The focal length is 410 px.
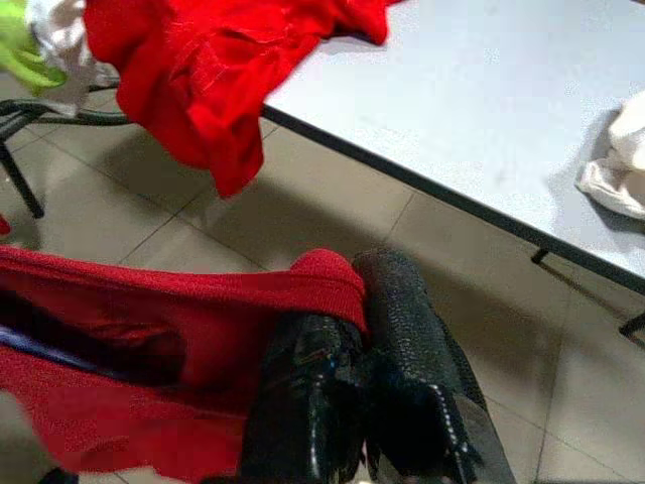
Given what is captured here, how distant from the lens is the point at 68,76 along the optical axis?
48.5 cm

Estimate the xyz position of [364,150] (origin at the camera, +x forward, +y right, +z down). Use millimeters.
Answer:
(372, 38, -79)

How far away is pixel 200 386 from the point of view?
0.334ft

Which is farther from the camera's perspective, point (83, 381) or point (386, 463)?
point (83, 381)

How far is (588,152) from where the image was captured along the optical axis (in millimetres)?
425

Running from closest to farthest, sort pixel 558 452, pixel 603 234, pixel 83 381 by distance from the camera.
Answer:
pixel 83 381 → pixel 603 234 → pixel 558 452

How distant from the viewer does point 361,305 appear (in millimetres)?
69

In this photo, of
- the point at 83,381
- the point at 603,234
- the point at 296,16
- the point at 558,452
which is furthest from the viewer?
the point at 558,452

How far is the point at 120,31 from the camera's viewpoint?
0.396 m

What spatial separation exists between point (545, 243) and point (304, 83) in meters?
0.280

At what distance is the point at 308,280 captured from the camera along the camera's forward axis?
0.070 meters

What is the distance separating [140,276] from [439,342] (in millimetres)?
57

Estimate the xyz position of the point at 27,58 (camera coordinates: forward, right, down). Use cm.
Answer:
(45.4, -33.1, -19.9)

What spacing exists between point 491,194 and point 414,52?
0.240m

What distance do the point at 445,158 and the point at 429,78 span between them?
14.2 centimetres

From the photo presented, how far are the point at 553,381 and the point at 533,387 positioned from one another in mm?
62

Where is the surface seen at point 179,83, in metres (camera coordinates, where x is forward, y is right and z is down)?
(0.383, -0.135, -0.146)

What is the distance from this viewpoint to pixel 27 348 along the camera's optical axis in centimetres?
11.2

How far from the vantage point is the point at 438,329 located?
0.066 m

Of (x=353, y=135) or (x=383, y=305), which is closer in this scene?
(x=383, y=305)

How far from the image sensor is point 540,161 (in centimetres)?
40.2

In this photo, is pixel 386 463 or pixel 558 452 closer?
pixel 386 463

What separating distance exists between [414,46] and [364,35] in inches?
2.68
